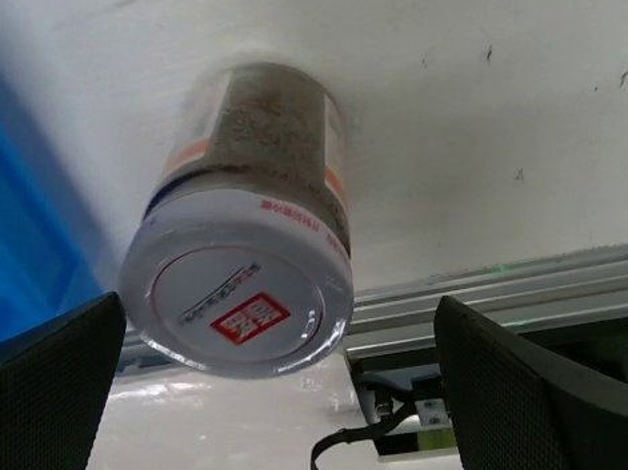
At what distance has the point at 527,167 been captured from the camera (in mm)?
216

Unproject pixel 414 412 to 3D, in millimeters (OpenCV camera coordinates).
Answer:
(62, 109, 320)

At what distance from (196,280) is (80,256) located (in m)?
0.113

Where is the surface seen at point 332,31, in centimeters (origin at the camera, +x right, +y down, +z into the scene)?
(0.6, -7.1, 18.3)

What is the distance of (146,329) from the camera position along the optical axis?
0.139m

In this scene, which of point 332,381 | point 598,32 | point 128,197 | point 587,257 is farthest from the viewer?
point 332,381

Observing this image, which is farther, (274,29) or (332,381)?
(332,381)

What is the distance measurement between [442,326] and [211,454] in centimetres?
26.6

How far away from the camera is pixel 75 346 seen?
0.385 ft

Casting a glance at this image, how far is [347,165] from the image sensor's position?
21.7 centimetres

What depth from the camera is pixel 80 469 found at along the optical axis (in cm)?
12.0

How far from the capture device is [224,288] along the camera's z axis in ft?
0.422

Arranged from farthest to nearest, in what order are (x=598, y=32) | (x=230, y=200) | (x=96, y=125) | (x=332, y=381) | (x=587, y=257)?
(x=332, y=381) > (x=587, y=257) > (x=96, y=125) > (x=598, y=32) > (x=230, y=200)

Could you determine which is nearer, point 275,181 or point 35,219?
point 275,181

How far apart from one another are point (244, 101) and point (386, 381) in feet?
0.651

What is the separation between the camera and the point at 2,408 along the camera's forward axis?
0.289 ft

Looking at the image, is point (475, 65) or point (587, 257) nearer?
point (475, 65)

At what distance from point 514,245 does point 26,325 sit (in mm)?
211

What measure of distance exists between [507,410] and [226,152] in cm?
9.0

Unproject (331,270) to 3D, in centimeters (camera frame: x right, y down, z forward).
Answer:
(0.4, 0.9, 12.6)

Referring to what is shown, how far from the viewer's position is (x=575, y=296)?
0.887 ft

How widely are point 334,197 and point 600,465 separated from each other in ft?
0.299

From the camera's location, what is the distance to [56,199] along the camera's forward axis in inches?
9.01
